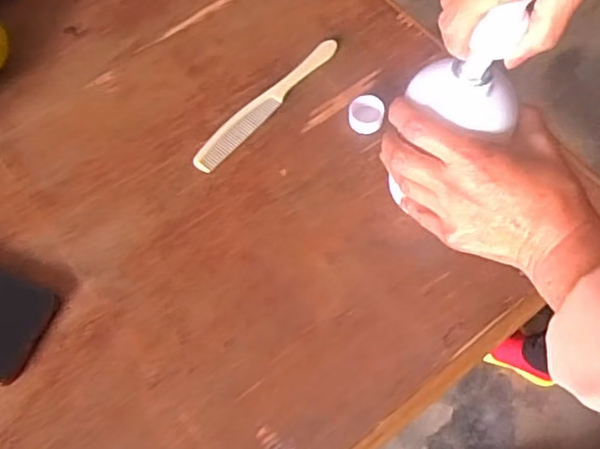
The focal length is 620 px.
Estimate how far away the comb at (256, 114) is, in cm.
55.5
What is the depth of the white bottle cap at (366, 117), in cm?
54.0
